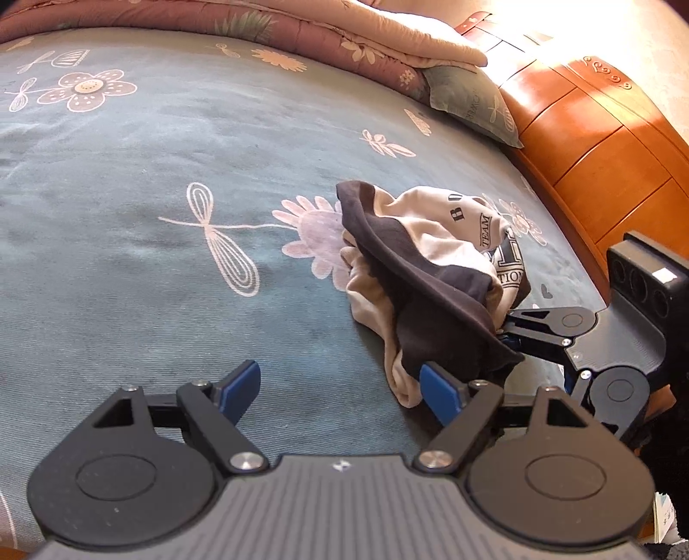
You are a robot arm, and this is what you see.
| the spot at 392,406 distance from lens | 26 centimetres |
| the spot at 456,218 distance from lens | 34 centimetres |
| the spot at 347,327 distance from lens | 29 centimetres |
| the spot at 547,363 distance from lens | 41 centimetres |
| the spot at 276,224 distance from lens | 32 centimetres |
